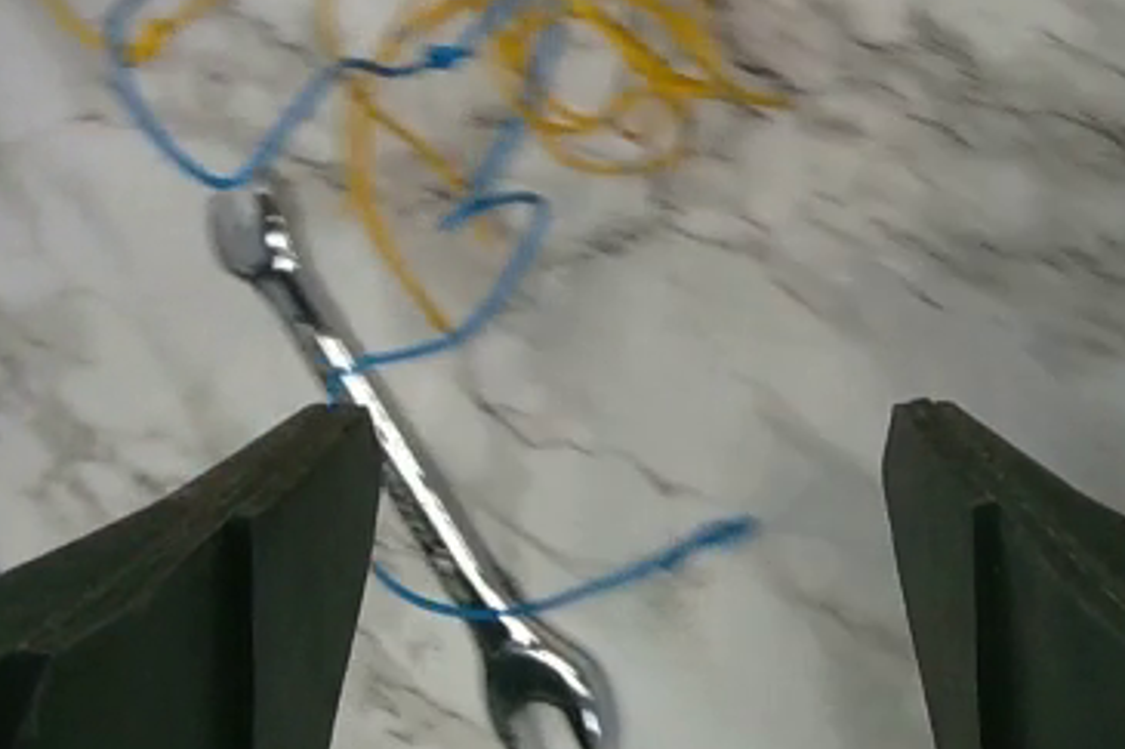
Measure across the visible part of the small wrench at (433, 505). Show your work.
True span: about 13.3 cm
Endpoints: (250, 190), (551, 707)
Span in pixels = sqrt((551 - 250)^2 + (707 - 190)^2) = 598 px
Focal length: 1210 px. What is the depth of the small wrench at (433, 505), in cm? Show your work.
Depth = focal length * true span / span in pixels = 1210 * 13.3 / 598 = 26.9 cm
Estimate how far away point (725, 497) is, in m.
0.221
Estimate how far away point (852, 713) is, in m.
0.213
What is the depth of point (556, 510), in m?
0.242
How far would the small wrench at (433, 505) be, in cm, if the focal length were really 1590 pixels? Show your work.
Depth = focal length * true span / span in pixels = 1590 * 13.3 / 598 = 35.4 cm
